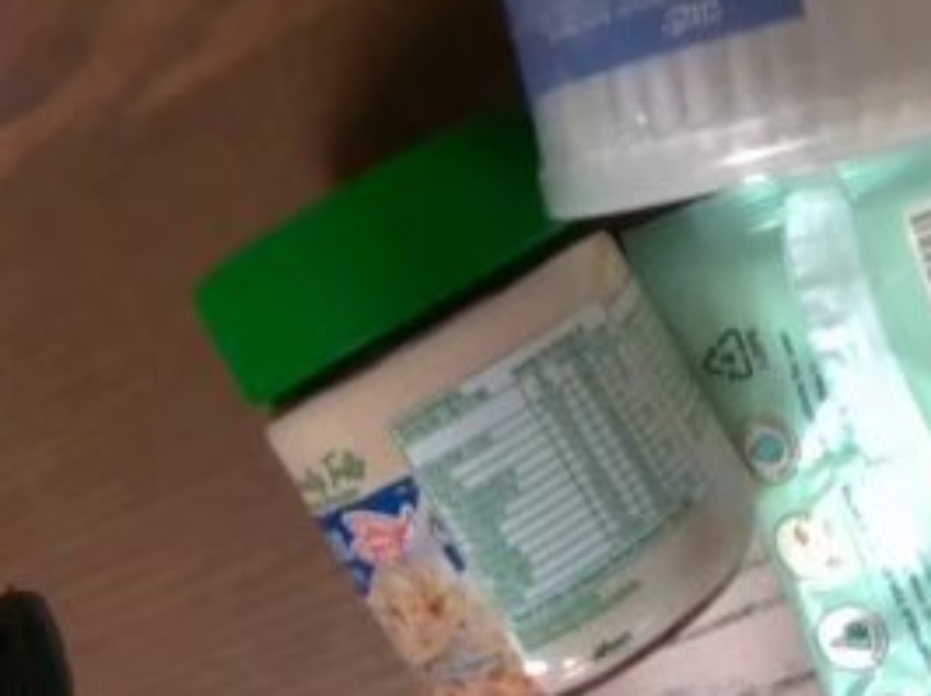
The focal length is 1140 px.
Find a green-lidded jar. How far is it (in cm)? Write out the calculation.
Position in the image: (512, 463)
Opposite edges: (350, 186), (628, 656)
Size in the image = sqrt((628 - 350)^2 + (656 - 186)^2) = 546 px
Physical size ≈ 8.0 cm
Depth = focal length * physical size / size in the image = 1140 * 8.0 / 546 = 16.7 cm
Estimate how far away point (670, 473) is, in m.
0.174
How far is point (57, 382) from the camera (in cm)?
26.2
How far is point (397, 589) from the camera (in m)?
0.172
